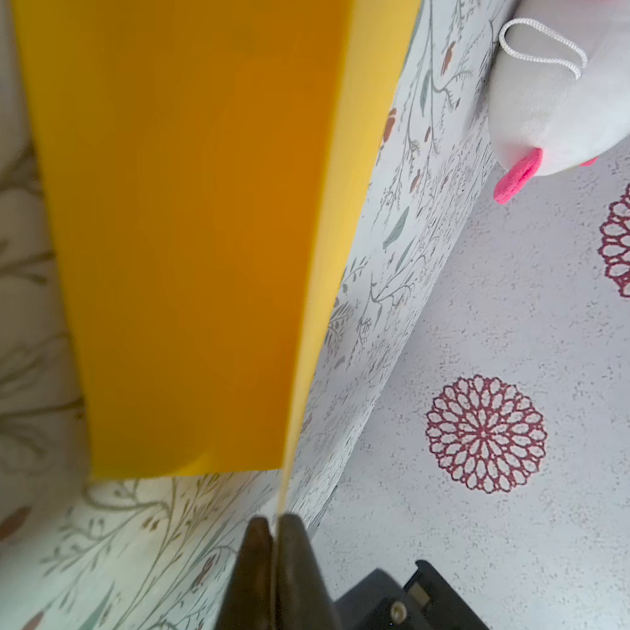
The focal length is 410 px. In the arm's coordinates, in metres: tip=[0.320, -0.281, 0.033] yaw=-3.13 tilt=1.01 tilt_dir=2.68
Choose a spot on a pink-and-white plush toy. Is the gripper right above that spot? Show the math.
Pink-and-white plush toy: pixel (598, 62)
Where the gripper would land: (171, 455)
Error right in the picture ~ 0.237 m
Error up in the picture ~ 0.026 m
Picture right, in the arm's axes = (cos(yaw), sin(yaw)) = (cos(-3.13), sin(-3.13)) = (-1.000, -0.012)
Picture up, in the arm's axes = (-sin(yaw), cos(yaw)) = (0.012, -1.000)
Move = error right * picture right + error up * picture up = 0.237 * (-1.000, -0.012) + 0.026 * (0.012, -1.000) = (-0.237, -0.029) m
Goal = tip + move = (0.320, -0.281) + (-0.237, -0.029) = (0.083, -0.310) m
Length of the move = sqrt((-0.237)**2 + (-0.029)**2) = 0.239 m
Lined up (within 0.02 m)? 0.239 >= 0.02, so no
